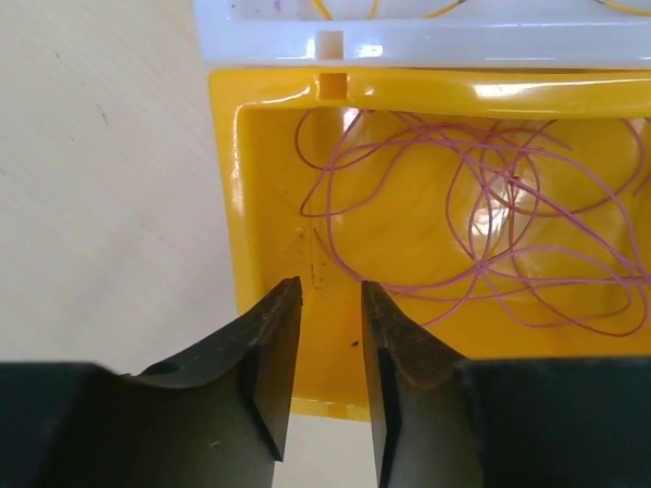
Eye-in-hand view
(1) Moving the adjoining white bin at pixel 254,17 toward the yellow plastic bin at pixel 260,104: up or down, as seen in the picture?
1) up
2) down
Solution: 2)
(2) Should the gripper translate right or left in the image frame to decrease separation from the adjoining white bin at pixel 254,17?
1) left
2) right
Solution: 1)
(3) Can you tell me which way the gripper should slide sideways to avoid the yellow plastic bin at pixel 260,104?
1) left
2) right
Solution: 2)
